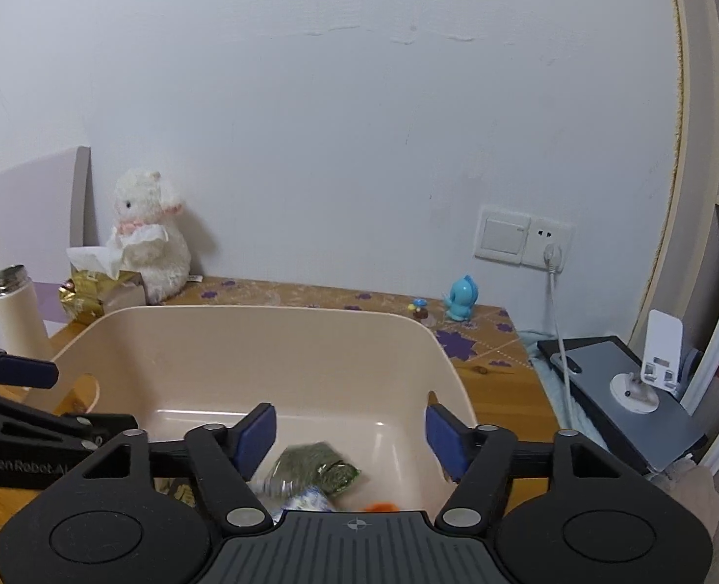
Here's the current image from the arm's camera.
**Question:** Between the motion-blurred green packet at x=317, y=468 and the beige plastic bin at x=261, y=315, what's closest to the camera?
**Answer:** The motion-blurred green packet.

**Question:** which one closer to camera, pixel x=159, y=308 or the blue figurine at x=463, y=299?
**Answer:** Pixel x=159, y=308.

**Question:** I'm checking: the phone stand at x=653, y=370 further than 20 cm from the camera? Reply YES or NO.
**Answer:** YES.

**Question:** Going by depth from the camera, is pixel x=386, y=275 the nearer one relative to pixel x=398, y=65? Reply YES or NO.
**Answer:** NO.

